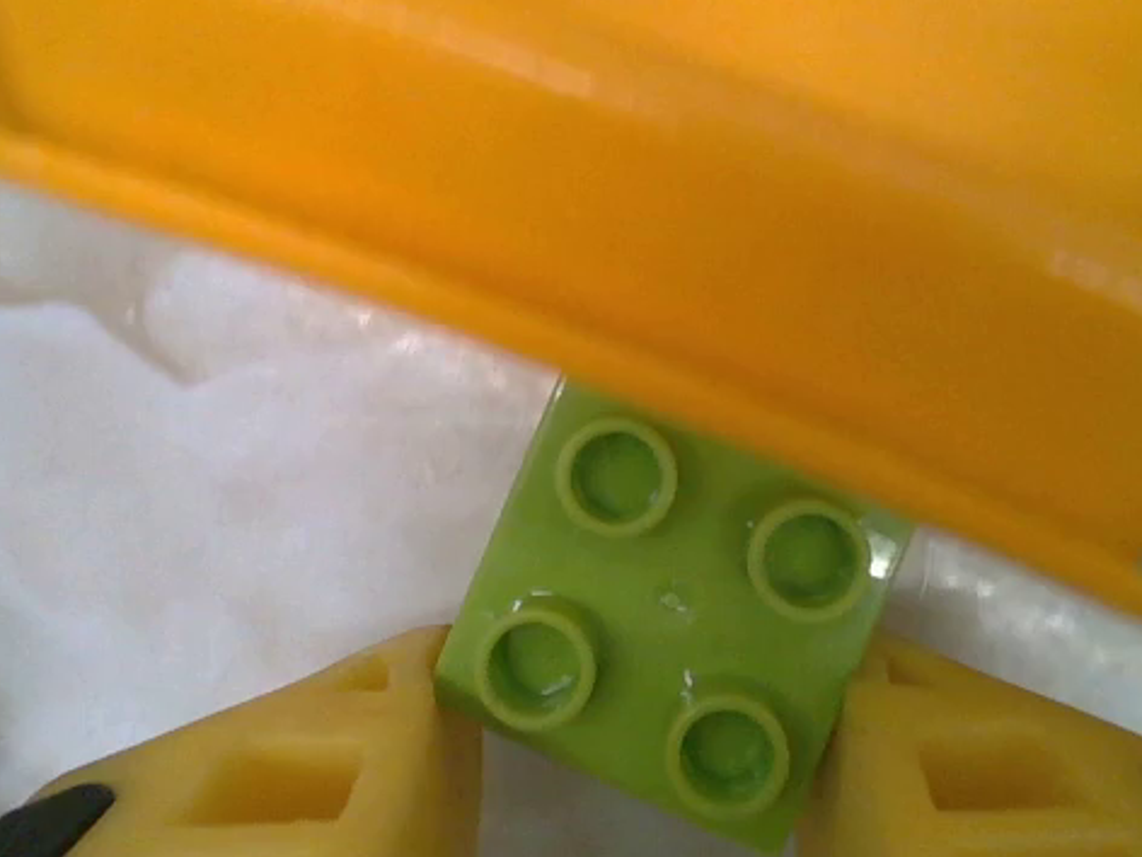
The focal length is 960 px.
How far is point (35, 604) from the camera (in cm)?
10.3
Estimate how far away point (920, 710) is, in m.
0.073
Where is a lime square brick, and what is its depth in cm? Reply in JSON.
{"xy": [676, 604], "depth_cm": 7.5}
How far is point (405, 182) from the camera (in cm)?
6.3
